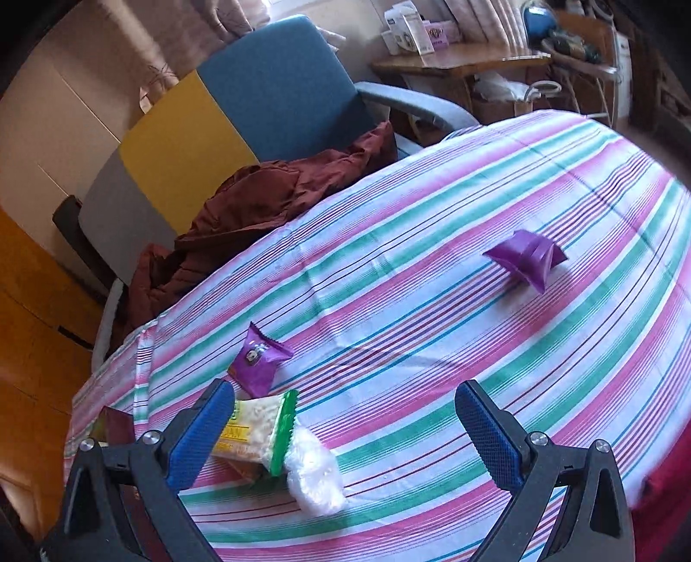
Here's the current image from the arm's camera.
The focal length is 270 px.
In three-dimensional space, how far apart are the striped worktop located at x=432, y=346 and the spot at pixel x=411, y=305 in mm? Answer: Taking depth into account, the striped worktop located at x=432, y=346 and the spot at pixel x=411, y=305 are 39 millimetres apart.
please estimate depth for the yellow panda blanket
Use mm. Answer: I can't tell, because I don't see any yellow panda blanket.
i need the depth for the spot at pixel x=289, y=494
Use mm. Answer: The depth of the spot at pixel x=289, y=494 is 165 millimetres.
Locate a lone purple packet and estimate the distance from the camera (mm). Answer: x=525, y=258, 155 millimetres
